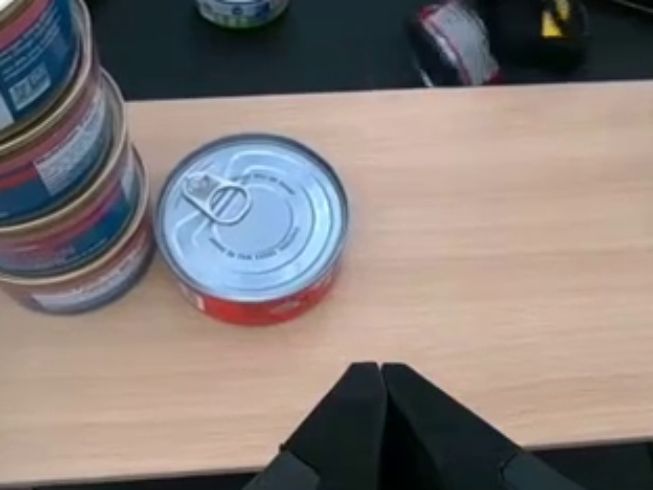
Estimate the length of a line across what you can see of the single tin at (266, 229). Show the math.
Real size: about 7.6 cm
Edge pixels: (158, 229), (346, 229)
Apparent size = 346 - 158 = 188 px
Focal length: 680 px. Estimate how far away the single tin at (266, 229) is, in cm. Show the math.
Distance = focal length * real size / apparent size = 680 * 7.6 / 188 = 27.5 cm
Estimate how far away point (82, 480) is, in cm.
28.3
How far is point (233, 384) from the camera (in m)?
0.30
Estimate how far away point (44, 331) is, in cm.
30.6
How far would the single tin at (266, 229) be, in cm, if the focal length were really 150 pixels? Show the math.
Distance = focal length * real size / apparent size = 150 * 7.6 / 188 = 6.1 cm
